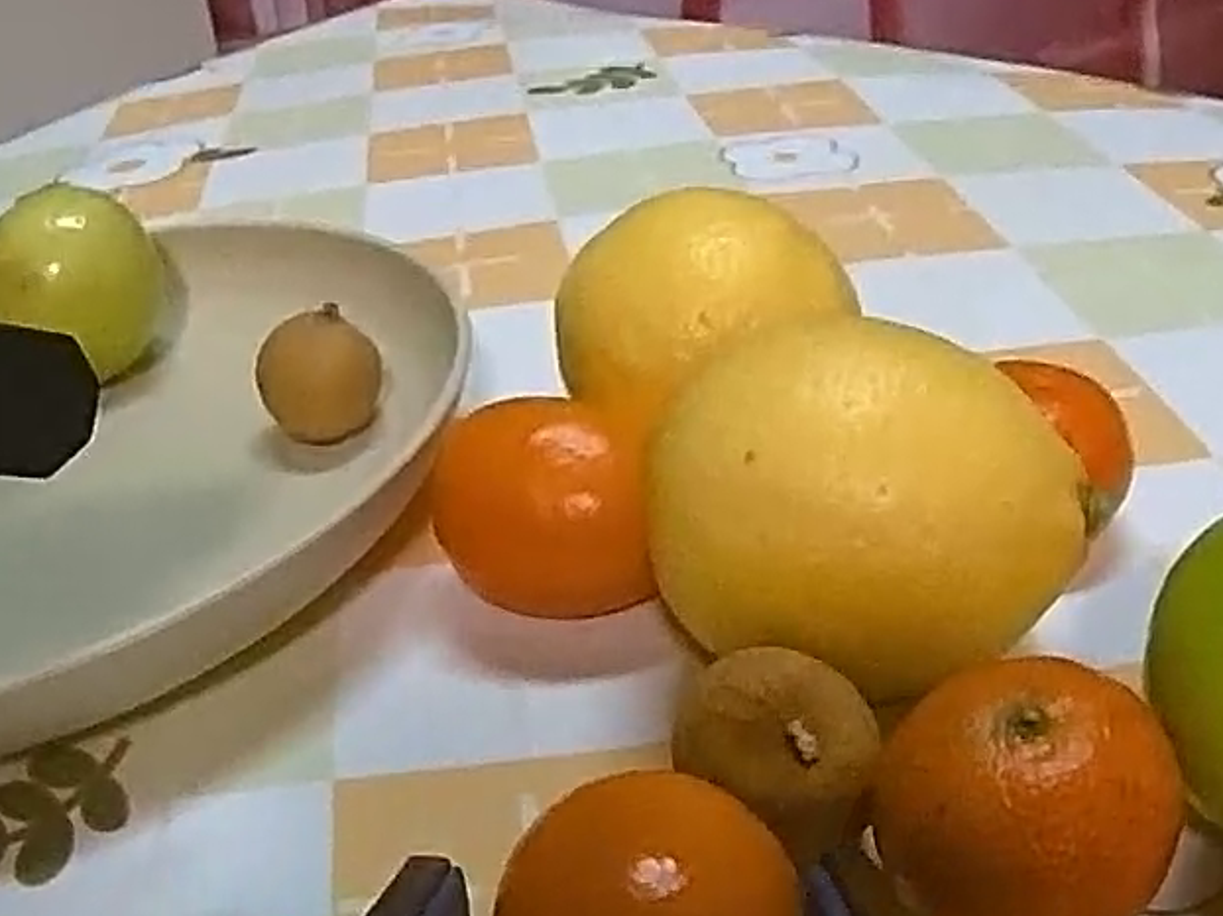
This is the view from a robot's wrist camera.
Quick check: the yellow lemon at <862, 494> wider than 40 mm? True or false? true
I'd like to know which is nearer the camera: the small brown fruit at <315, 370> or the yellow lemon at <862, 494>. The yellow lemon is closest.
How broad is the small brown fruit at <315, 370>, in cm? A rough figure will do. Best guess: 3 cm.
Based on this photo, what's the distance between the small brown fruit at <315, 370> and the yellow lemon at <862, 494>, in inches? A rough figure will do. That's roughly 5 in.
